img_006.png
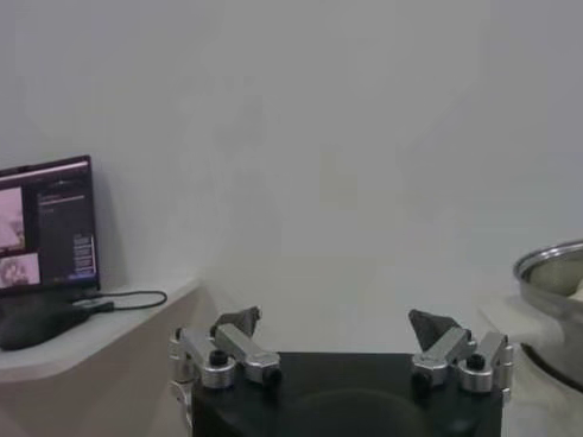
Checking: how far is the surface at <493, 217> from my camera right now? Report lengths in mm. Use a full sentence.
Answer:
By my estimate, the surface at <493, 217> is 623 mm from the camera.
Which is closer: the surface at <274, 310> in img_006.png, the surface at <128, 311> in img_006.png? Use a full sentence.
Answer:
Between the surface at <274, 310> in img_006.png and the surface at <128, 311> in img_006.png, the one closer to the camera is the surface at <128, 311> in img_006.png.
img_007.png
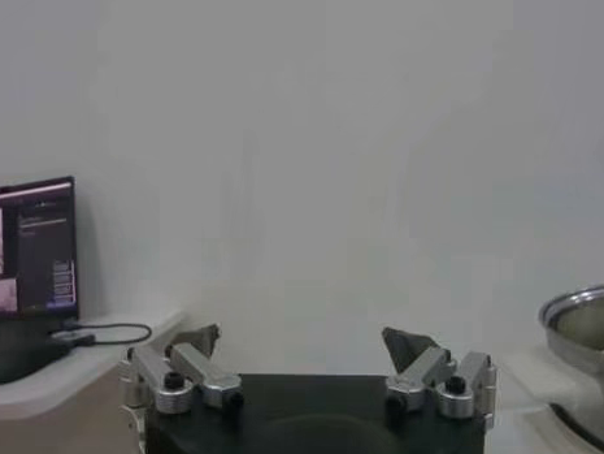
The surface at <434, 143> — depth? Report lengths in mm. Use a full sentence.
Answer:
Relative to the camera, the surface at <434, 143> sits at a depth of 655 mm.
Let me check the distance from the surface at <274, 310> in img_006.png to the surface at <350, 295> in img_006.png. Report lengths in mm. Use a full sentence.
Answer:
The real-world distance between the surface at <274, 310> in img_006.png and the surface at <350, 295> in img_006.png is approximately 142 mm.
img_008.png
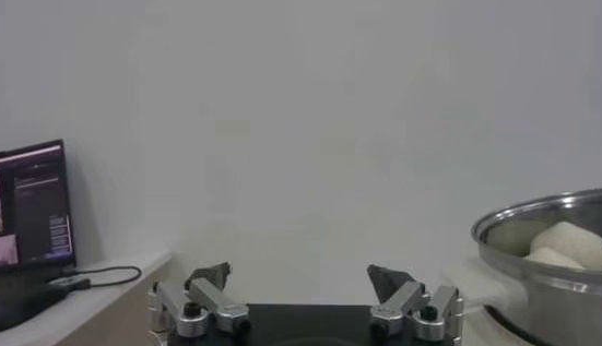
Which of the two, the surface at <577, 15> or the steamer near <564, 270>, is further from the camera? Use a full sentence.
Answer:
Comparing how far the surface at <577, 15> and the steamer near <564, 270> are from the camera, the farther is the surface at <577, 15>.
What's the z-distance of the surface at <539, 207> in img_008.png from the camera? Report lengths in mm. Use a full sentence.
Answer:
The camera is separated from the surface at <539, 207> in img_008.png by 470 mm.
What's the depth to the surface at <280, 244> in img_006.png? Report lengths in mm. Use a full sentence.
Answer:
The camera's distance to the surface at <280, 244> in img_006.png comes out to 703 mm.
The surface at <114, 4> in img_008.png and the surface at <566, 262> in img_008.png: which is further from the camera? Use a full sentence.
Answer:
Of the pair the surface at <114, 4> in img_008.png and the surface at <566, 262> in img_008.png, the one farther out is the surface at <114, 4> in img_008.png.
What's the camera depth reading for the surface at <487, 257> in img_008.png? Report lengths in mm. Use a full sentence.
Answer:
The camera's distance to the surface at <487, 257> in img_008.png comes out to 351 mm.
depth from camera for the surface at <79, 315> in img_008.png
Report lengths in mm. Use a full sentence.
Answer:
The camera depth at the surface at <79, 315> in img_008.png is 421 mm.
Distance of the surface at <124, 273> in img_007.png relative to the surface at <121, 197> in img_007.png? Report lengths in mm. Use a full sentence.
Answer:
Measured in 3D, the distance from the surface at <121, 197> in img_007.png to the surface at <124, 273> in img_007.png is 134 mm.
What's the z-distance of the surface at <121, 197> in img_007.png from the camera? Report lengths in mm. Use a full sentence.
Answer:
The depth of the surface at <121, 197> in img_007.png is 733 mm.
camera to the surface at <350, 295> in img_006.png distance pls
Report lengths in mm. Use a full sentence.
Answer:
The distance from the camera to the surface at <350, 295> in img_006.png is 686 mm.
